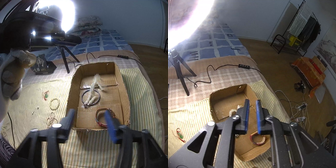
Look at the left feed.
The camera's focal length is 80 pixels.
Would the red-corded pendant at (x=46, y=95) be more than 800 millimetres from the camera in this shot? Yes or no? no
Which is nearer in depth, the tripod at (x=64, y=58) or the bed at (x=137, y=82)? bed
distance camera the cardboard box at (x=124, y=91)
Measure in millimetres. Digits only. 215
I want to know how far the red-corded pendant at (x=46, y=95) is from the bed at (x=137, y=82). Measure in millimetres. Digits only. 434
Any idea how far the tripod at (x=64, y=58) is from the cardboard box at (x=124, y=91)? Measure in millimetres. Digits only. 367
Of the two, the point at (x=44, y=101) and the point at (x=103, y=30), which is closest to the camera? point at (x=44, y=101)
